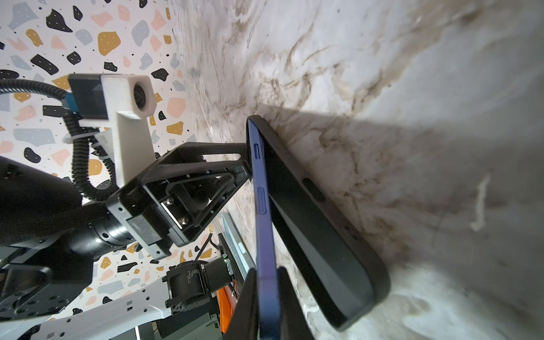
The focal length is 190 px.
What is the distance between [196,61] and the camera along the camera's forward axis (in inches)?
13.45

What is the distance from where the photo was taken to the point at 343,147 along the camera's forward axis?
0.329 ft

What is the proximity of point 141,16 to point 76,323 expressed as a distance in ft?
2.137

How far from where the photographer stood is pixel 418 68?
0.214ft

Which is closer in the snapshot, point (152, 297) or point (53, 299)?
point (53, 299)

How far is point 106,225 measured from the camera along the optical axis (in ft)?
0.579

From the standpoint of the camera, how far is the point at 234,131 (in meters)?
0.249

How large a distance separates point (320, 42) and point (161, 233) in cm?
16.7

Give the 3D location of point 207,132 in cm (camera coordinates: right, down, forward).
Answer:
(-12.9, -7.2, 40.3)

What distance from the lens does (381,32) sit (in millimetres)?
73

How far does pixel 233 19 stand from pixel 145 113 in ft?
0.375

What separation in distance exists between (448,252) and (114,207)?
19.3cm

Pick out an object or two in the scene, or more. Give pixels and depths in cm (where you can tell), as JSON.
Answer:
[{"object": "black phone case", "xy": [323, 235]}, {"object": "dark phone", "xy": [261, 191], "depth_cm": 10.3}]

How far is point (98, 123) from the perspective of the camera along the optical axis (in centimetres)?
15.2

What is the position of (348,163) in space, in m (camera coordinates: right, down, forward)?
(0.042, -0.002, 0.100)

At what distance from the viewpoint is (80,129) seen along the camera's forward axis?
0.163m

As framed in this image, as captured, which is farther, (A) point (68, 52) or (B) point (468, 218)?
(A) point (68, 52)

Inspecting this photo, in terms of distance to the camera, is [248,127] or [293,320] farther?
[248,127]
